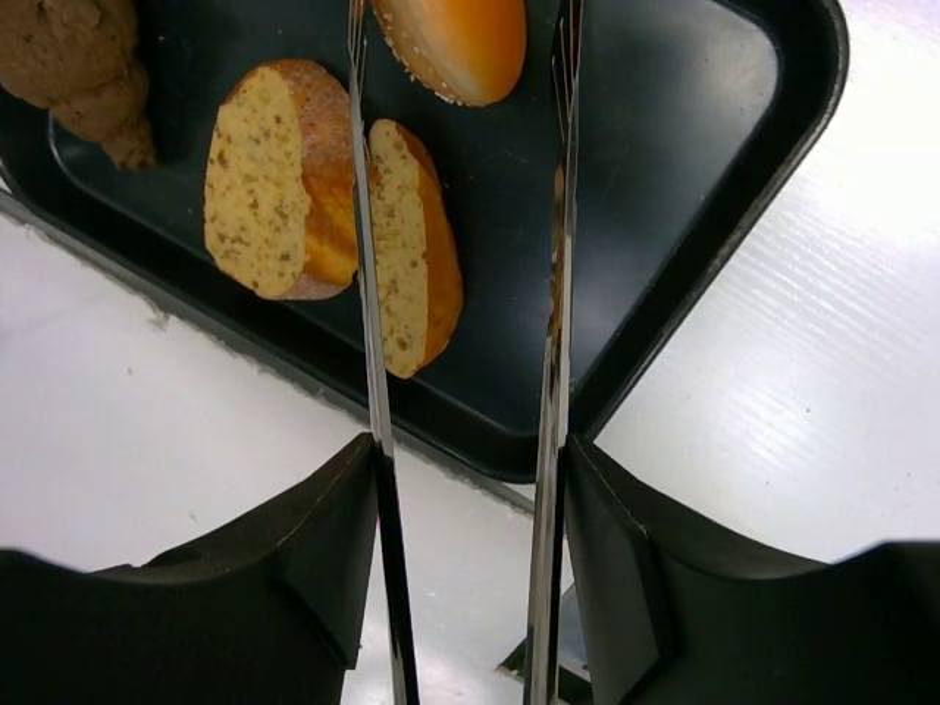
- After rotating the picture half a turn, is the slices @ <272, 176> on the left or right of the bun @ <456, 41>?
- Right.
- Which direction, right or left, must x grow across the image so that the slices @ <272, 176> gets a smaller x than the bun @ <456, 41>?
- Right.
